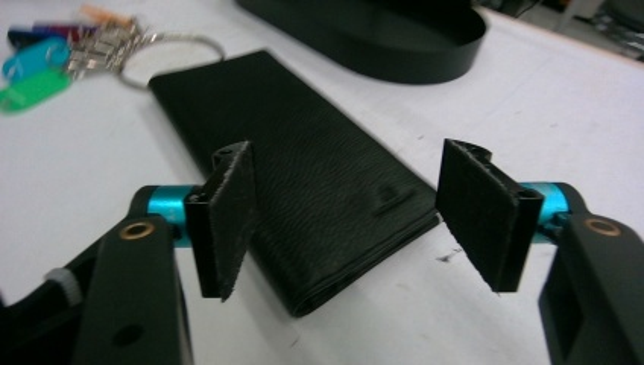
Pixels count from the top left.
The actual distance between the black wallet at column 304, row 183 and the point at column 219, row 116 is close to 73 millimetres.
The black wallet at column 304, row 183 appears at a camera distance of 164 millimetres.
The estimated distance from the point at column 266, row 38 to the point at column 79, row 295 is 290 millimetres.
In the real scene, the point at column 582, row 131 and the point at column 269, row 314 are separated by 254 millimetres, point to point.
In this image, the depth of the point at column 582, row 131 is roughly 240 millimetres.
